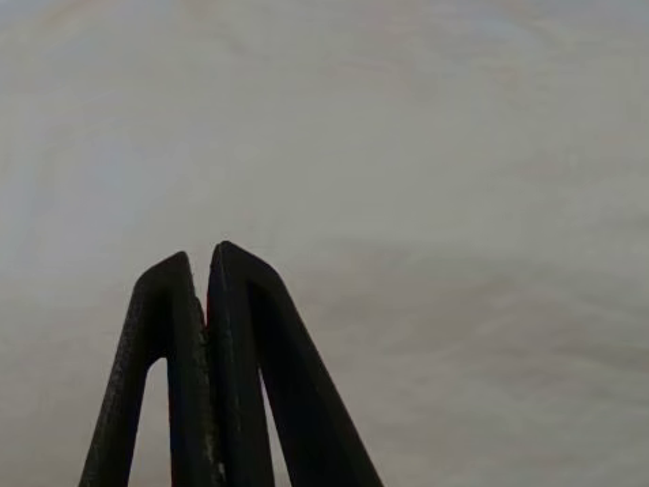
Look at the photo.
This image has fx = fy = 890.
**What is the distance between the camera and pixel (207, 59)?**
~0.444 m.

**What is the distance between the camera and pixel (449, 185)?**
~0.388 m.

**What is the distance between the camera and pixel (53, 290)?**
~0.347 m.

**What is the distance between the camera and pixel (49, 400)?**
~0.338 m.

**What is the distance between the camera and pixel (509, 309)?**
~0.368 m.

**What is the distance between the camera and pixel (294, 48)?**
~0.458 m.

